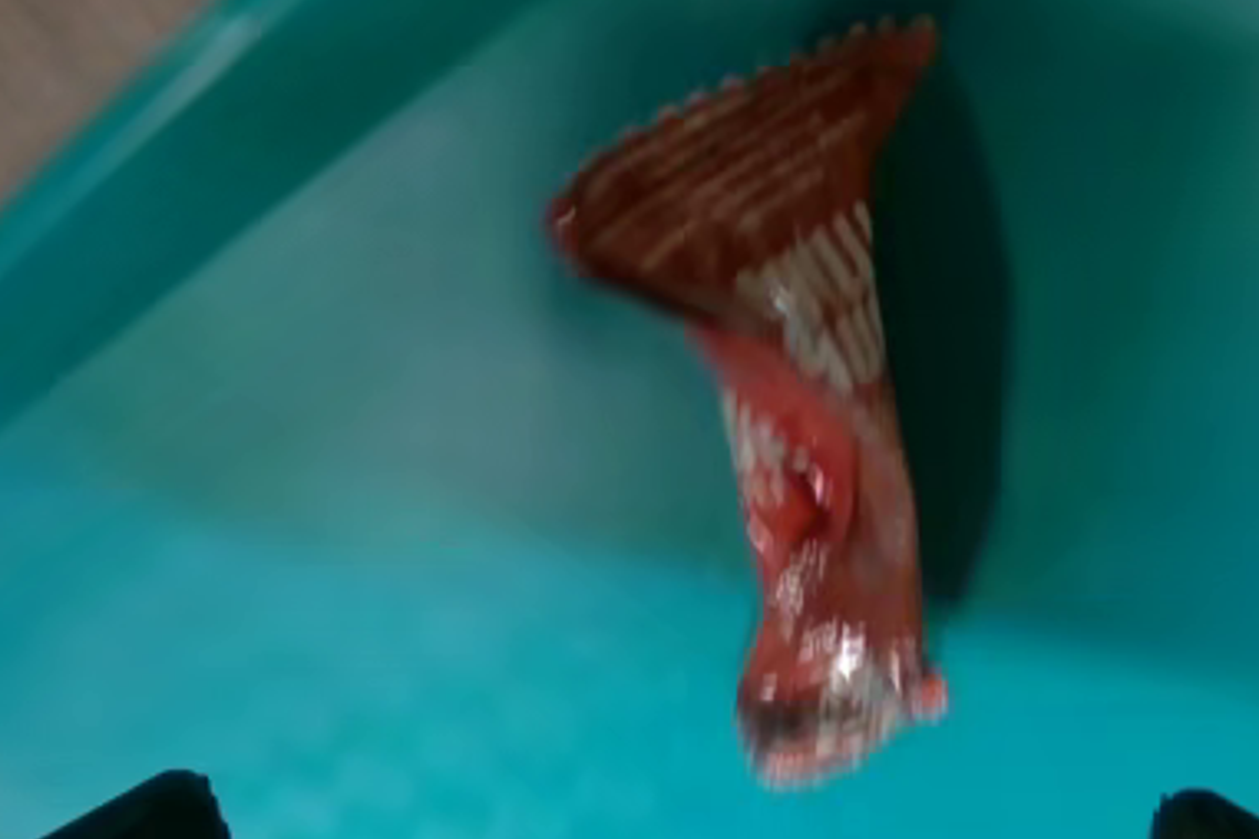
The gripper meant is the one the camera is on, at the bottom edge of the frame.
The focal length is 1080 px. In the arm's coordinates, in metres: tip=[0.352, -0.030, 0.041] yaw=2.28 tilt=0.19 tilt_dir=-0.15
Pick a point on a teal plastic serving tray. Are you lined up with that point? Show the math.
Teal plastic serving tray: at (246, 503)
Spot straight below the gripper: (735, 529)
Offset right in the image: about -0.067 m
Offset up in the image: about -0.006 m (measured in the arm's xy plane; from this camera angle, the point appears above the landing spot)
Image right, in the arm's axes = (cos(yaw), sin(yaw)) = (cos(2.28), sin(2.28)) = (-0.651, 0.759)
Image up, in the arm's axes = (-sin(yaw), cos(yaw)) = (-0.759, -0.651)
Move = offset right * image right + offset up * image up = -0.067 * (-0.651, 0.759) + (-0.006) * (-0.759, -0.651) = (0.048, -0.047) m
Target = tip + move = (0.352, -0.030) + (0.048, -0.047) = (0.400, -0.077) m
Length of the move = sqrt(0.048^2 + (-0.047)^2) = 0.067 m
Lined up (within 0.02 m)? 0.067 >= 0.02, so no
